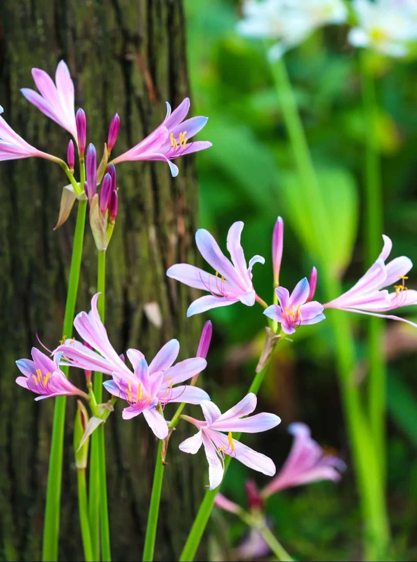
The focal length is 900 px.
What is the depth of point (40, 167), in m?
0.978
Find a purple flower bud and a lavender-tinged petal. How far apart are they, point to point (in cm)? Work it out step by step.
Purple flower bud: at (277, 248), depth ≈ 70.9 cm
Lavender-tinged petal: at (249, 424), depth ≈ 66.0 cm
Difference across the image ≈ 13.2 cm
Depth difference = 70.9 − 66.0 = 4.9 cm
Total distance = √(difference across the image² + depth difference²) = √(13.2² + 4.9²) = 14.1 cm
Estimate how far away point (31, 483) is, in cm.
102.0
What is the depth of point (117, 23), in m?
0.987
